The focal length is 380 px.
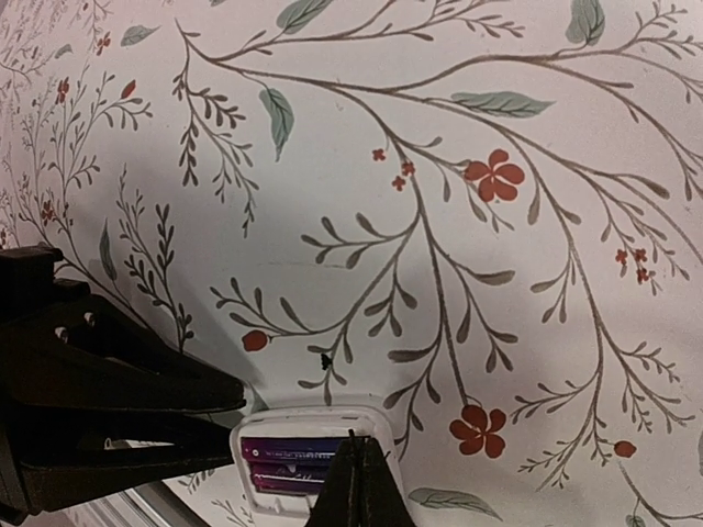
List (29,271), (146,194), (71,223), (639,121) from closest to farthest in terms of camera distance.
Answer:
(639,121) → (29,271) → (146,194) → (71,223)

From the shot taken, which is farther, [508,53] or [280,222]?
[280,222]

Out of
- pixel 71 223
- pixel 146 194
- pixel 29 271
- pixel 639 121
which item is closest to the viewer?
pixel 639 121

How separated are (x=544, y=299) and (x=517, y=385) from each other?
26 mm

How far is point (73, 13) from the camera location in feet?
0.57

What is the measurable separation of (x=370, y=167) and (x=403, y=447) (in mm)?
86

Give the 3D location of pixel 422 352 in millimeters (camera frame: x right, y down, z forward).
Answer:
(20, 26, 104)

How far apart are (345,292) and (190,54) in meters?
0.12

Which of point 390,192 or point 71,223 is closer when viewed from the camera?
point 390,192

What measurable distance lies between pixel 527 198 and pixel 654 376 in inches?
2.59

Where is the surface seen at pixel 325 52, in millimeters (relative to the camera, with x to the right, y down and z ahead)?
(-9, -69, 111)

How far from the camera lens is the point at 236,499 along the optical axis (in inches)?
5.10

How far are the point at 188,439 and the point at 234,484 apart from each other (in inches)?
1.15

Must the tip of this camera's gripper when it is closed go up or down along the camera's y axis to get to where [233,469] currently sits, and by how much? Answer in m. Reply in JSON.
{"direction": "down", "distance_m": 0.031}

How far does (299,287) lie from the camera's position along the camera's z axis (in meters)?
0.12

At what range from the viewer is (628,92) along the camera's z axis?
0.267ft

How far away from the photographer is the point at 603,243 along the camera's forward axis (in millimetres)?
87

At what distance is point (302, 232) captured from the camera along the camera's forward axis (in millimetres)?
115

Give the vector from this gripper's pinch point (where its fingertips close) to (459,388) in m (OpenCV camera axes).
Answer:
(0.029, -0.016, 0.007)

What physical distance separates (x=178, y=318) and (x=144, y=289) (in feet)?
0.08

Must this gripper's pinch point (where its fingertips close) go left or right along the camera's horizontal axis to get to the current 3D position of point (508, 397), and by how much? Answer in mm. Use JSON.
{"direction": "right", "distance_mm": 43}

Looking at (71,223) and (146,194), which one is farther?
(71,223)

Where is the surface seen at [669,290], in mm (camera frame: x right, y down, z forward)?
(90, 8, 80)

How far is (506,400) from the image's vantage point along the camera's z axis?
0.10 metres

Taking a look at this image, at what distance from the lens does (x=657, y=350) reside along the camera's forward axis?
81 millimetres

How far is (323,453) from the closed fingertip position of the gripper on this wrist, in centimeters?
1.4

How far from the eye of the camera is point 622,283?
85 mm
